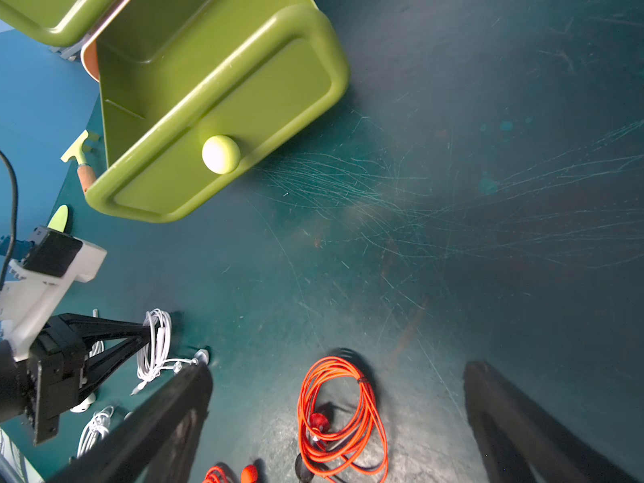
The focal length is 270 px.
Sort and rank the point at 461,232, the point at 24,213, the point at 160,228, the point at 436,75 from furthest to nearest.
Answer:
the point at 24,213, the point at 160,228, the point at 436,75, the point at 461,232

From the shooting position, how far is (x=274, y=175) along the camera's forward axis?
297 mm

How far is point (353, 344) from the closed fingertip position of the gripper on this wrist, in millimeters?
119

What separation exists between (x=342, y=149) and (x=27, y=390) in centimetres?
32.4

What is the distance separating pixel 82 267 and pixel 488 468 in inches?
12.10

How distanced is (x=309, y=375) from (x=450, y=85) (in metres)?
0.253

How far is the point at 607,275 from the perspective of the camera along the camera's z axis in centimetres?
15.1

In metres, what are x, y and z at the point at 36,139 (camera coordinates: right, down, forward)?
(-0.613, -0.204, 0.589)

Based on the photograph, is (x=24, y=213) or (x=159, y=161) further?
(x=24, y=213)

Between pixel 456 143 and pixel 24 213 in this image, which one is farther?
pixel 24 213

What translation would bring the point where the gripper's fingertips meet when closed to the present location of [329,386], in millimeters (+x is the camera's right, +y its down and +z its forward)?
(3, 57, 115)

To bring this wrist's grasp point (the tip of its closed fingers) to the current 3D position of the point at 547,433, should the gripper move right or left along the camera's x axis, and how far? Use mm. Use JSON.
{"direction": "right", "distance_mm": 50}

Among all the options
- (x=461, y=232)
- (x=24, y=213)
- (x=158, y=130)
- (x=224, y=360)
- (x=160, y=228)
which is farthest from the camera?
(x=24, y=213)

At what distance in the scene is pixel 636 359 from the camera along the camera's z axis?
0.457 feet

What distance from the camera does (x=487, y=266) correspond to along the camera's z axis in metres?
0.181

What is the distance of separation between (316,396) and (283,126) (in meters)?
0.191

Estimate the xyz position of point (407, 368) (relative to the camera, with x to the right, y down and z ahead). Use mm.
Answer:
(60, 81, 190)

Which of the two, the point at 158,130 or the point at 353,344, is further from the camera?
the point at 353,344

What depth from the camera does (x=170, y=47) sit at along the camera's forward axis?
0.948 feet

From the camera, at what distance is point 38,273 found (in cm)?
22.4

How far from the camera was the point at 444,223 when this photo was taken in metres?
0.200

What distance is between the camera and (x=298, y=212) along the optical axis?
26.8cm

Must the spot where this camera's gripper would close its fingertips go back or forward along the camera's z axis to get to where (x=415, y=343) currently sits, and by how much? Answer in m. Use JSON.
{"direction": "forward", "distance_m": 0.094}

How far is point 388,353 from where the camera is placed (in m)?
0.198

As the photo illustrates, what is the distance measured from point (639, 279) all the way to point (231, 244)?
1.036 feet

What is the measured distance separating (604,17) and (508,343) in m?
0.225

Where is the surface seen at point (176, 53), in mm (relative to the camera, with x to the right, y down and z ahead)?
(-157, -189, 288)
